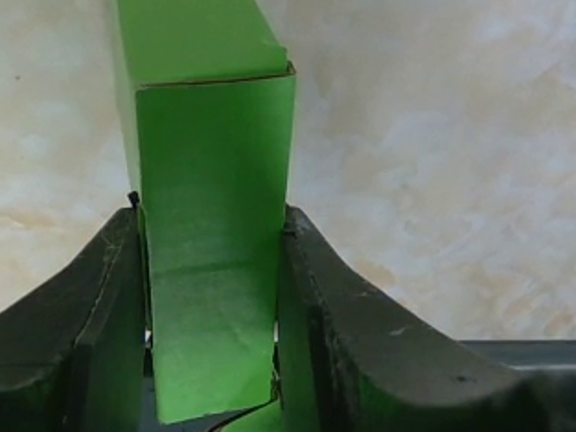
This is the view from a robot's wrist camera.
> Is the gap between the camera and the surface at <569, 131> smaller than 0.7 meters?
yes
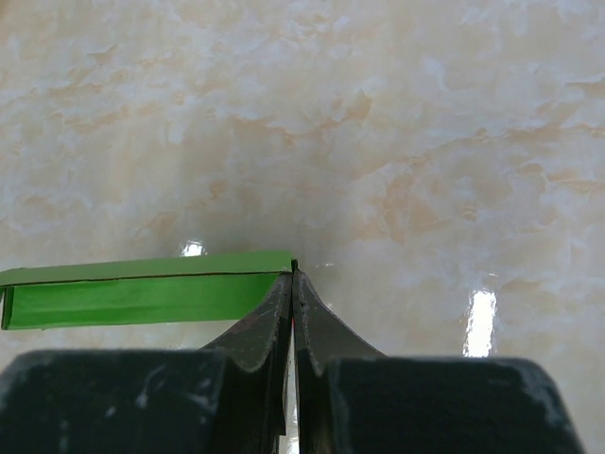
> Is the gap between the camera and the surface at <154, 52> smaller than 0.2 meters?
no
